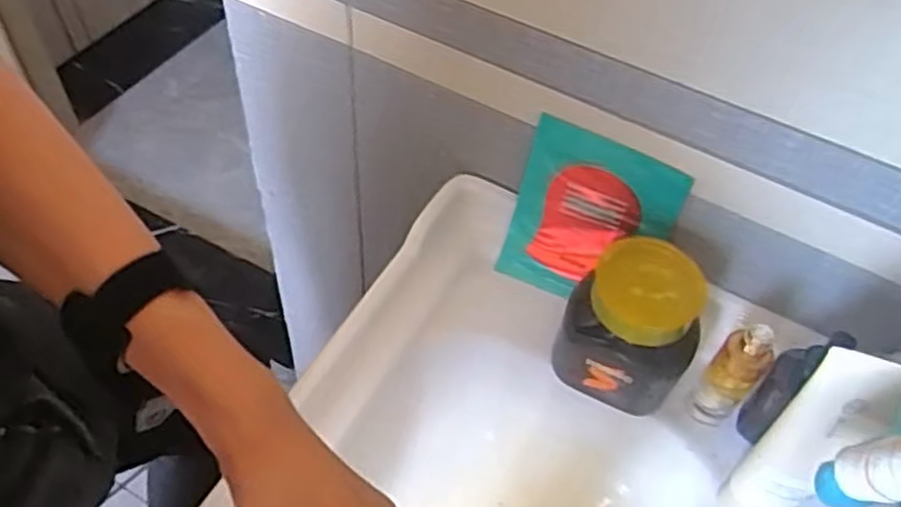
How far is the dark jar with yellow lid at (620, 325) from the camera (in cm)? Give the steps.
Endpoints: (672, 244), (594, 399)
Real span ≈ 15.1 cm
Span in the image = sqrt((672 - 594)^2 + (399 - 244)^2) = 174 px
Focal length ≈ 750 px
Depth = focal length * real span / span in the image = 750 * 15.1 / 174 = 65.1 cm
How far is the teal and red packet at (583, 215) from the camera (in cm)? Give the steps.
Endpoints: (521, 180), (668, 238)
Real span ≈ 15.3 cm
Span in the image = sqrt((668 - 521)^2 + (238 - 180)^2) = 158 px
Depth = focal length * real span / span in the image = 750 * 15.3 / 158 = 72.6 cm
